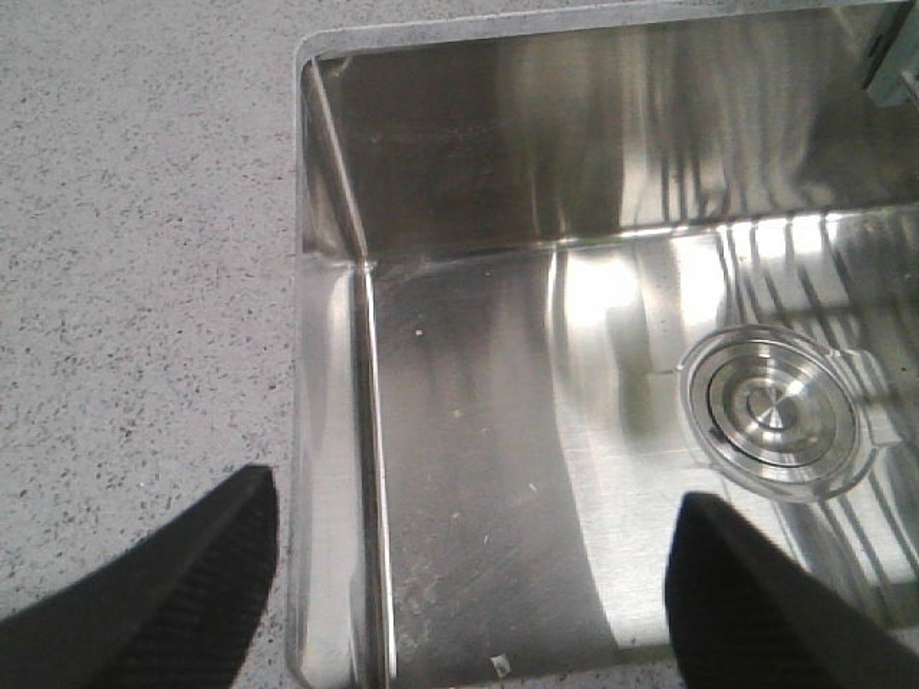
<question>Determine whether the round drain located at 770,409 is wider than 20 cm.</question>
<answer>no</answer>
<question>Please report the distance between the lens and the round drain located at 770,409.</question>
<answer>509 mm</answer>
